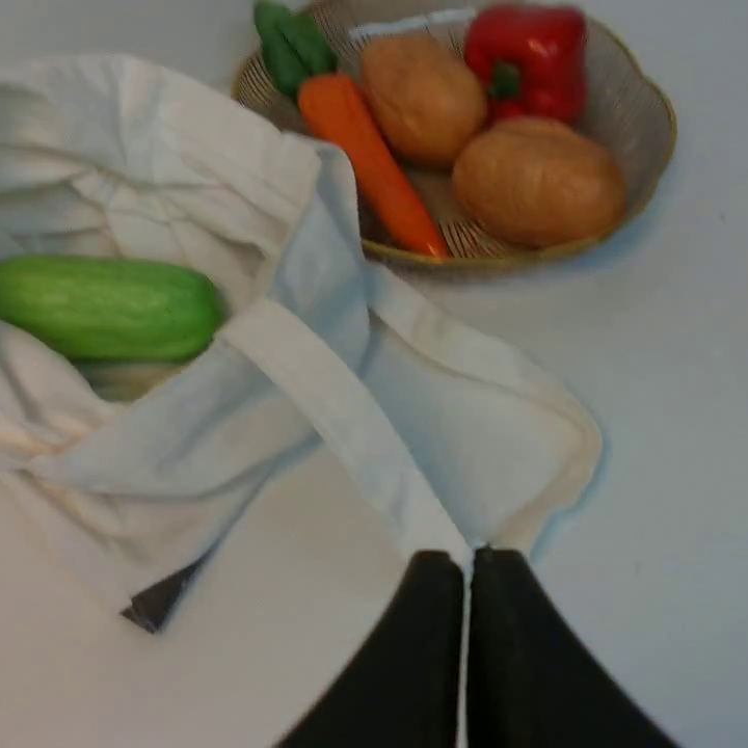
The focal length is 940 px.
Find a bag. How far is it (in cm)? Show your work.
Location: (70, 154)
Edges: (71, 566), (324, 144)
Apparent size = √((324 - 71)² + (566 - 144)²) = 492 px
True size ≈ 20.9 cm
Depth = focal length · true size / apparent size = 940 · 20.9 / 492 = 39.9 cm
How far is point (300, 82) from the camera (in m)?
0.545
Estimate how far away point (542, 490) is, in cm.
41.9
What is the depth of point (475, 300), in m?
0.503
